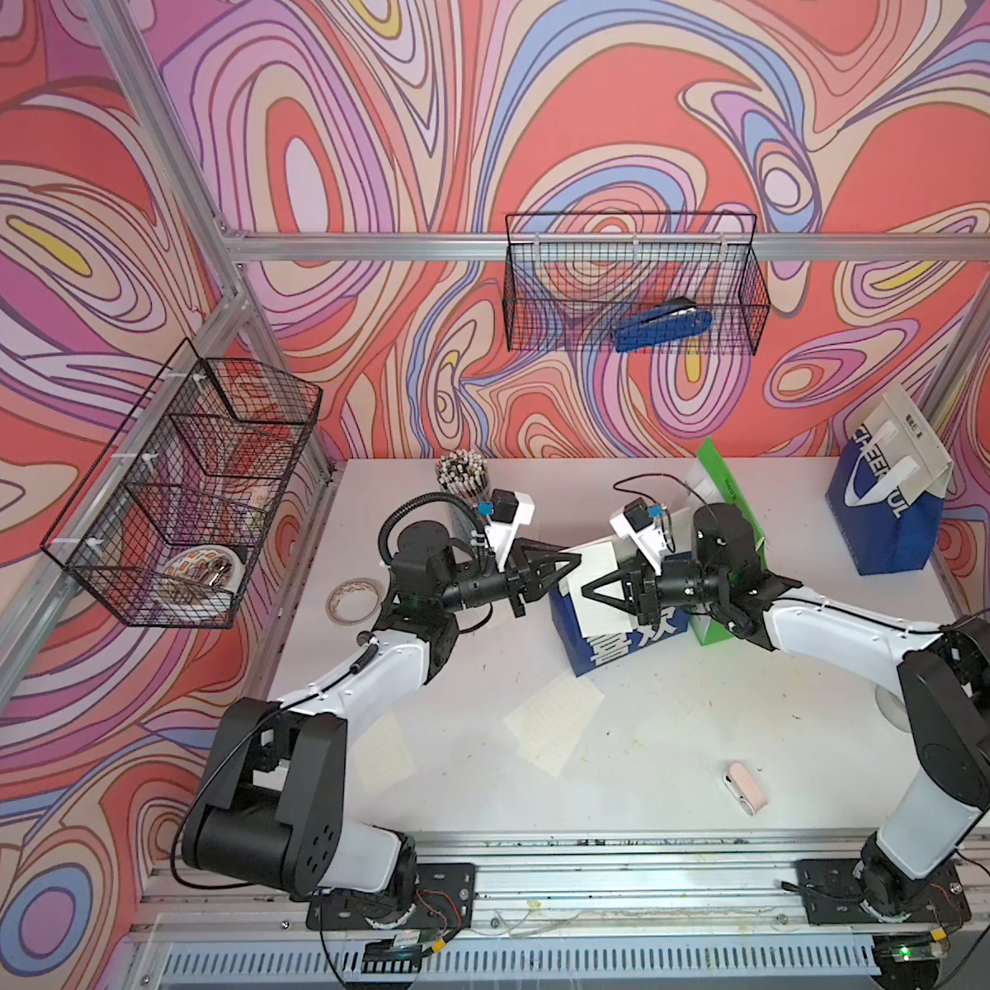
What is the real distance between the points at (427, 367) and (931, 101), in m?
0.841
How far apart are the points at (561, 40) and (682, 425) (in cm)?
65.2
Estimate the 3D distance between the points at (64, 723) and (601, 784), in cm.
63.1
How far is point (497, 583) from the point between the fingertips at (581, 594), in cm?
12.5
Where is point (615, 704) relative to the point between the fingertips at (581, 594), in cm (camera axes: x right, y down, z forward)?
5.1, 18.0, 11.6
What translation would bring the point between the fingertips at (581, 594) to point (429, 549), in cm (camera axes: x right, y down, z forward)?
-16.4, -6.5, -13.8
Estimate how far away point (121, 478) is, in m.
0.685
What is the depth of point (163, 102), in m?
0.758
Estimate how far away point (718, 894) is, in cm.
76.3
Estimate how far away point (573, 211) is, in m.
0.896
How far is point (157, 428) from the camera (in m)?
0.738
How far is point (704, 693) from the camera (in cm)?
92.0
